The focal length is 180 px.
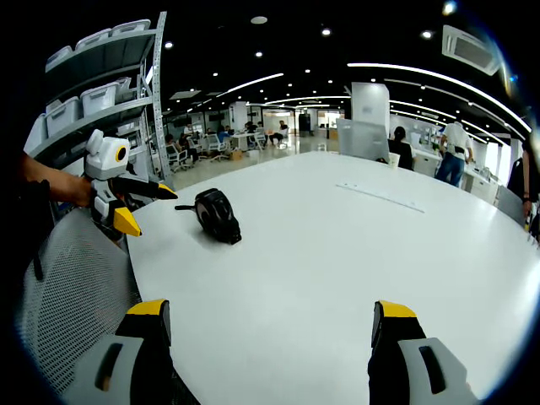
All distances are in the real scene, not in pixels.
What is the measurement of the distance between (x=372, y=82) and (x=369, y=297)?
16.229ft

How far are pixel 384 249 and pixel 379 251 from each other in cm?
1.2

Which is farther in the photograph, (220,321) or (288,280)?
(288,280)

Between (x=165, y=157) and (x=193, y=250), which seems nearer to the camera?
(x=193, y=250)

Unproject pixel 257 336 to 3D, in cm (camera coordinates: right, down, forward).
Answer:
(-1.7, 13.1, 16.0)

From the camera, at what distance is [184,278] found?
23.5 centimetres

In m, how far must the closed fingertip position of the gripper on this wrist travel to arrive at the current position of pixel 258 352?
0.083

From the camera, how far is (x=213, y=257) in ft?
0.908

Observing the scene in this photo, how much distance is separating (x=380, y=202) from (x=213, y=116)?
6174mm

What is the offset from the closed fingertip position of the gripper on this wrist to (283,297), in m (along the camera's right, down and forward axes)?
(0.009, 0.042, 0.080)

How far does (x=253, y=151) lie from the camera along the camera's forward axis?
477.8 cm

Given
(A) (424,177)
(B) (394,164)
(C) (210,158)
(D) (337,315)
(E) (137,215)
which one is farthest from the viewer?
(C) (210,158)

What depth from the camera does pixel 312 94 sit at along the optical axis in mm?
4714

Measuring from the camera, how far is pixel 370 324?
0.511 ft

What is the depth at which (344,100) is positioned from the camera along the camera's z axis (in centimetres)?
455.4

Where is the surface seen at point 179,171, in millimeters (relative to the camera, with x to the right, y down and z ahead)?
(-2447, -1113, 4096)

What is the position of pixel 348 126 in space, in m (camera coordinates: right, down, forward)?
(0.543, -0.630, 1.092)

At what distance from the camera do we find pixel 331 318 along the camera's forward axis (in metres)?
0.173

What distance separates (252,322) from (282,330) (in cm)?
3.5

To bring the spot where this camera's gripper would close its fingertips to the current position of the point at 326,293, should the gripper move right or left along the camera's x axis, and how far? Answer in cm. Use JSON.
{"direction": "right", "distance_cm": 6.4}

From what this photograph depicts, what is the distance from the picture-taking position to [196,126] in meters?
4.990

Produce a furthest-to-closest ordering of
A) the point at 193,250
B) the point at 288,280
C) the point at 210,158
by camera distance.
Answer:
the point at 210,158, the point at 193,250, the point at 288,280

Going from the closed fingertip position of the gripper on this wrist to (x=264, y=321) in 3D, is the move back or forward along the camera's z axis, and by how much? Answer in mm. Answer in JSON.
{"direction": "forward", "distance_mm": 51}

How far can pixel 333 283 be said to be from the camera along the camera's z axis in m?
0.218

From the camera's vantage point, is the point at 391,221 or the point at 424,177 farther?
the point at 424,177

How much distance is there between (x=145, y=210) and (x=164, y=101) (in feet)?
19.987

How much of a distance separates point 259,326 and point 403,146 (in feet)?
7.051
